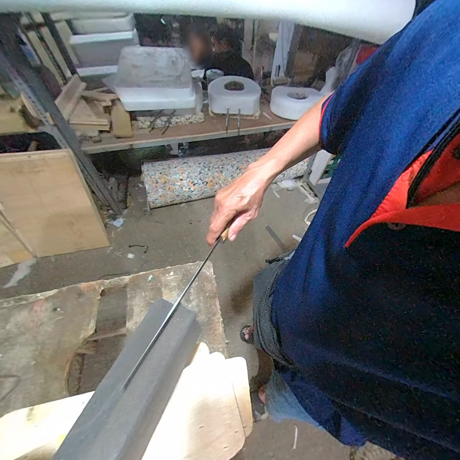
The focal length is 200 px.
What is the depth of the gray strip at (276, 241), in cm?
164.0
